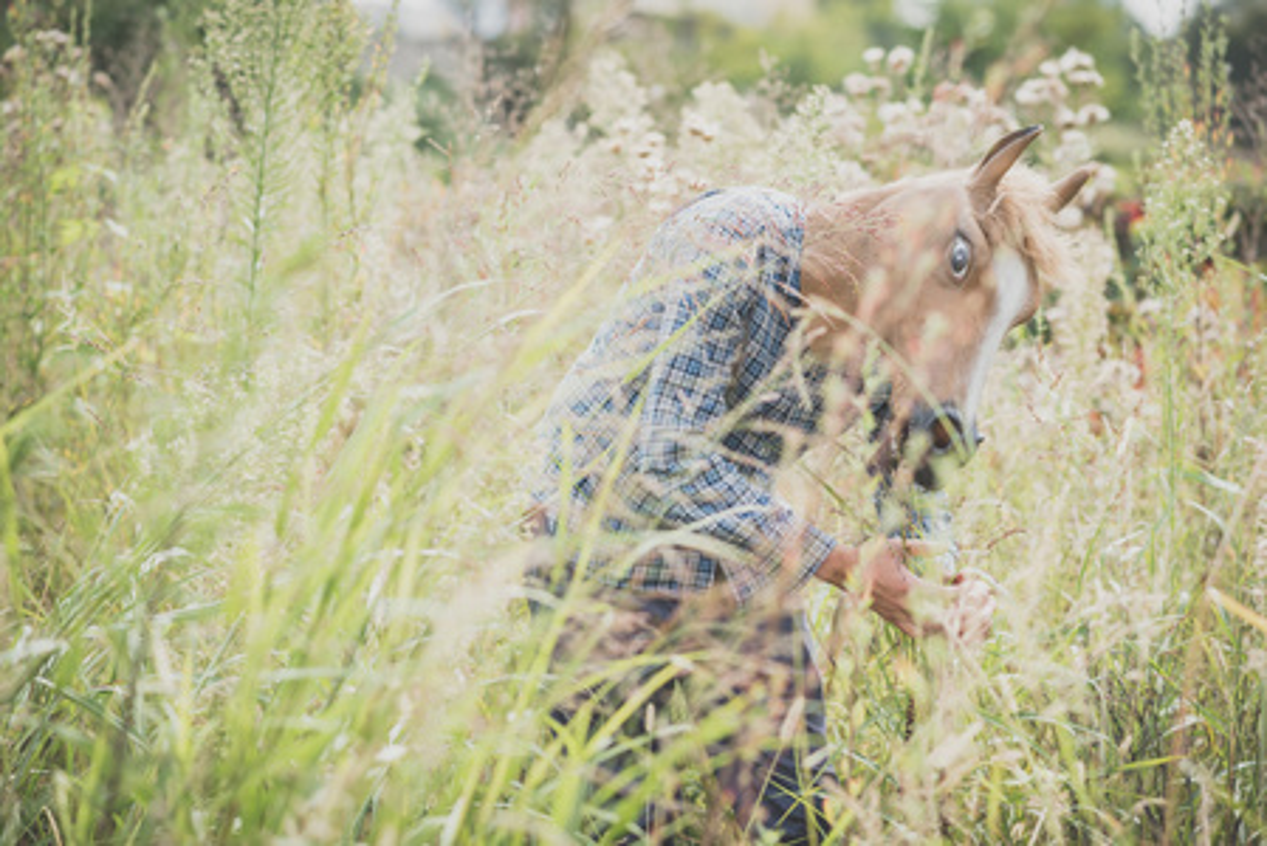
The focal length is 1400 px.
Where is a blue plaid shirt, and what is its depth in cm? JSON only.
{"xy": [692, 410], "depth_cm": 140.0}
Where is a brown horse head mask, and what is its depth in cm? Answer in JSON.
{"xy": [932, 291], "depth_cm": 150.8}
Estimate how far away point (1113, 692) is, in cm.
157.4
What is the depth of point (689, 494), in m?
1.454
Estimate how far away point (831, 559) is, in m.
1.421
